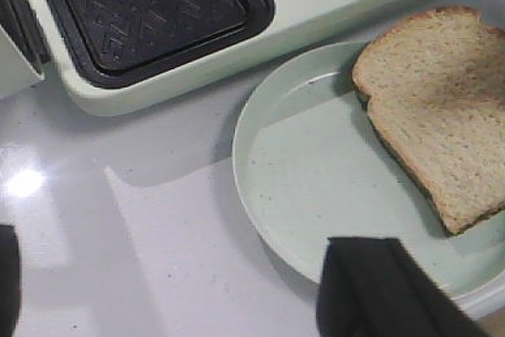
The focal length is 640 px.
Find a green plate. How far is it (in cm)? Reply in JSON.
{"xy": [319, 179], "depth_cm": 40.9}
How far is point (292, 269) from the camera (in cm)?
38.7
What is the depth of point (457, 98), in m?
0.401
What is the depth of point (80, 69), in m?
0.404
